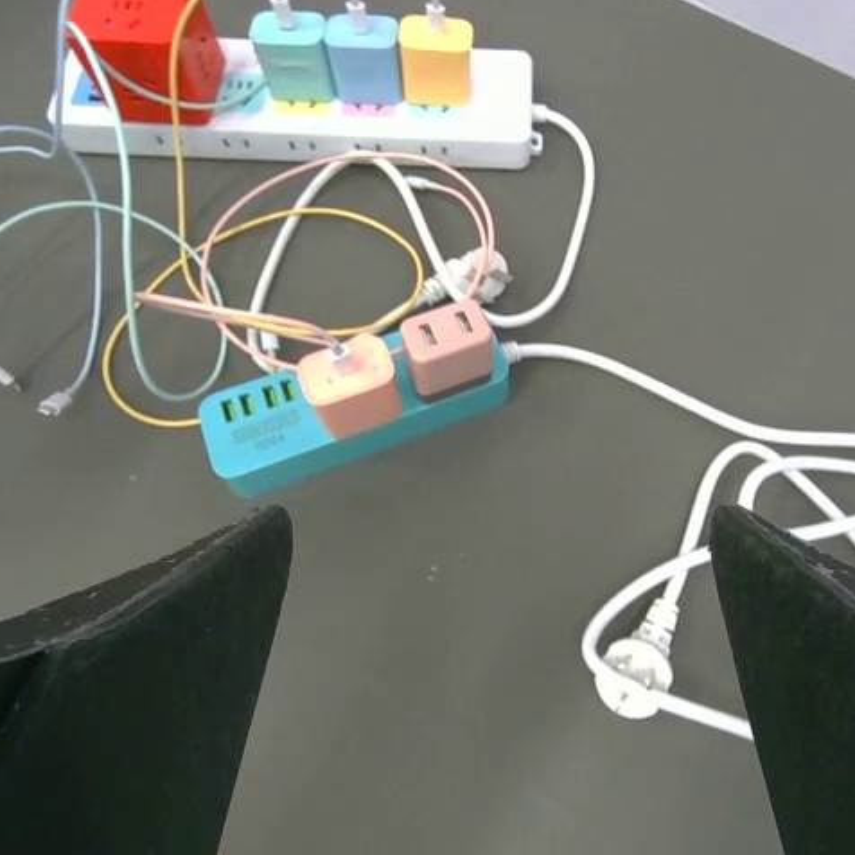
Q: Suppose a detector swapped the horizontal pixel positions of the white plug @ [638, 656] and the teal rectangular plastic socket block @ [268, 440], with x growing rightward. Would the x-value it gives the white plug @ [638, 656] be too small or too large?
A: Too small
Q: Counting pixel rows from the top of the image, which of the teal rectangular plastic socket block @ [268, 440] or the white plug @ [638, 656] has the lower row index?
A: The teal rectangular plastic socket block
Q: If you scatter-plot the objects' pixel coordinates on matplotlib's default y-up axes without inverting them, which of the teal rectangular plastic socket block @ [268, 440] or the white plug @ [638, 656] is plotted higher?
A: The white plug
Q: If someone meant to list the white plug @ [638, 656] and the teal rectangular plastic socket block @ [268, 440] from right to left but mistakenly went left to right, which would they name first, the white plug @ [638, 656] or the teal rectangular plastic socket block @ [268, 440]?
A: The teal rectangular plastic socket block
